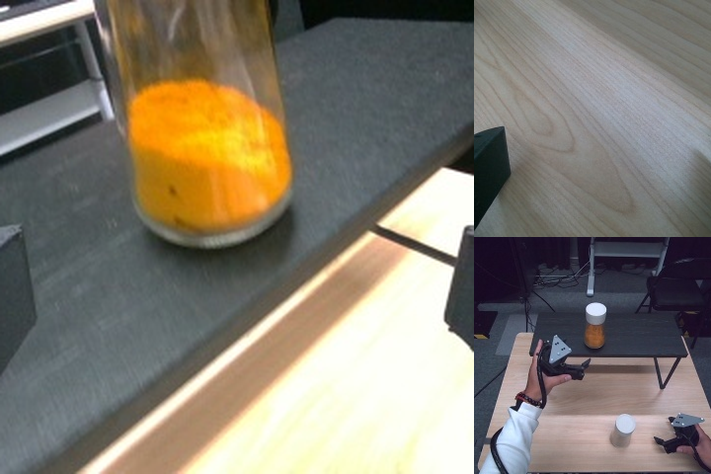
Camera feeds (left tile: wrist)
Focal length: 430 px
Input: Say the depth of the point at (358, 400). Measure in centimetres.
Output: Around 28.7 centimetres.
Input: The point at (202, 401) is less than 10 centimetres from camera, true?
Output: Nope.
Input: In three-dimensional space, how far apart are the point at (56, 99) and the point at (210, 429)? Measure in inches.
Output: Around 67.0 inches.
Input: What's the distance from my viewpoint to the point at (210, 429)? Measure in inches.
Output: Around 11.0 inches.
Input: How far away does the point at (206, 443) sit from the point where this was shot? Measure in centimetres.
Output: Around 27.2 centimetres.
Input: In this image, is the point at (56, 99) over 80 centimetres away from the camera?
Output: Yep.
